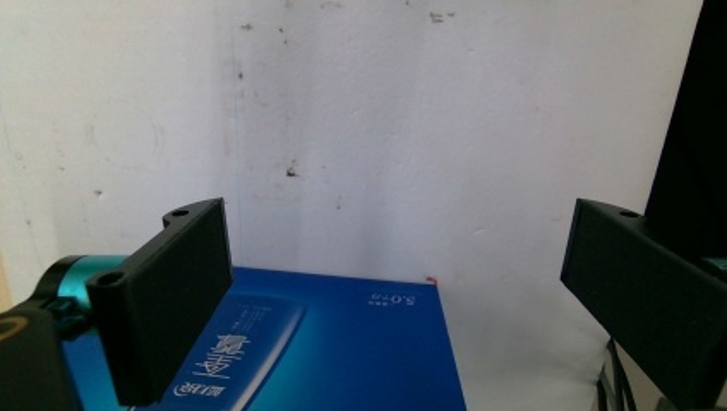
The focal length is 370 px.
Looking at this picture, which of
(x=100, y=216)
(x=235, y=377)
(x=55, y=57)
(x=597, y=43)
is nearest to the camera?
(x=235, y=377)

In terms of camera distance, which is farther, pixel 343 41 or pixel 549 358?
pixel 549 358

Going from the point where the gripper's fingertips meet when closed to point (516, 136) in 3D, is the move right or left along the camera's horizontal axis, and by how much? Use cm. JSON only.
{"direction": "right", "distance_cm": 9.7}

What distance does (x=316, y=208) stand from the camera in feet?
0.920

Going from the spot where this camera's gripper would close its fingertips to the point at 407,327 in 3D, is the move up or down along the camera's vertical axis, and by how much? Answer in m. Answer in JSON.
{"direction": "down", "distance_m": 0.070}

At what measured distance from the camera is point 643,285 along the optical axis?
7.4 cm

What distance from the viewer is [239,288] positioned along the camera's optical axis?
10.56 inches

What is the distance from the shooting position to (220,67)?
0.845 ft

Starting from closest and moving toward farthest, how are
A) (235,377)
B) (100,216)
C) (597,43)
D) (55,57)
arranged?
(235,377), (597,43), (55,57), (100,216)

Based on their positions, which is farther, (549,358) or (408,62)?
(549,358)

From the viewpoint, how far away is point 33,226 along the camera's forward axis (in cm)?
29.9

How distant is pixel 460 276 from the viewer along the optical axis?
11.36 inches

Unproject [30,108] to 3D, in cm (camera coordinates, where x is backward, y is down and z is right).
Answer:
(-27.3, -7.2, -24.7)

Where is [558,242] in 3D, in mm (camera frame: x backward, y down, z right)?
(-277, 27, 145)

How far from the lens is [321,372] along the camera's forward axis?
19.3 centimetres

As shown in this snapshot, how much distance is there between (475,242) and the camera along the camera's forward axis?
0.280 metres

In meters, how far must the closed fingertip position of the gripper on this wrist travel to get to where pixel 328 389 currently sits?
0.112

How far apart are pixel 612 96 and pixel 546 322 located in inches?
6.88

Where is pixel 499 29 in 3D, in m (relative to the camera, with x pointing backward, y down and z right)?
(-0.241, -0.115, 0.089)

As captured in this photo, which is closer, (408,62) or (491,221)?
(408,62)

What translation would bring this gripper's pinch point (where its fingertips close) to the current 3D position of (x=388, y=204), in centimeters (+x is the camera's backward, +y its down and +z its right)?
(-16.3, -0.8, 0.9)

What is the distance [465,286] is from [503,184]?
8.5 centimetres

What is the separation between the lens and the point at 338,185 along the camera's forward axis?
0.275 meters

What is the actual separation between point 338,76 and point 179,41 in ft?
0.370

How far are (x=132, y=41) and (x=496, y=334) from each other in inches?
13.73

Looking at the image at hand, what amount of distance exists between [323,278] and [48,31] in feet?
0.858

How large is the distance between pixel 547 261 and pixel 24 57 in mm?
409
